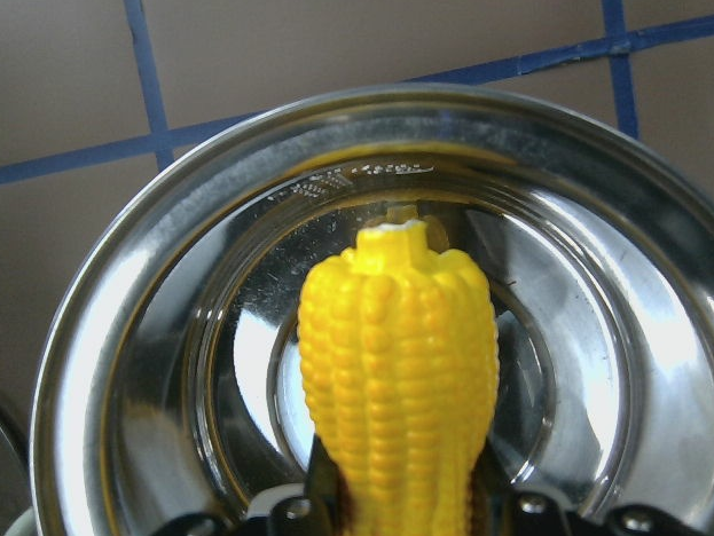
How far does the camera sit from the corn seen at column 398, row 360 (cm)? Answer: 12.3
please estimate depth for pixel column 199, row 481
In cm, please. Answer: 22.7
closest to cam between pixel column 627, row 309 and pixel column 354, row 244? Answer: pixel column 627, row 309
